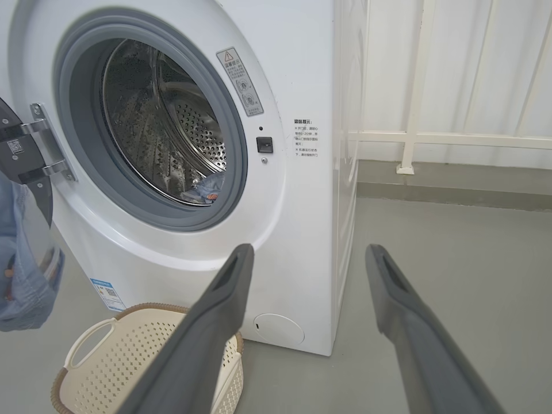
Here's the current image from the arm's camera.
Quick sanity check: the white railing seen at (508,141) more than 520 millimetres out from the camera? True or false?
true

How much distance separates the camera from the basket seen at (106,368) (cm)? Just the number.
53.4

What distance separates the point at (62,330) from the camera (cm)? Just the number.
70.5

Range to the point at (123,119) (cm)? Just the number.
58.5

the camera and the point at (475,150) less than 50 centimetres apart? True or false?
false

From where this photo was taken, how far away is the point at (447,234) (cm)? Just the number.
86.7

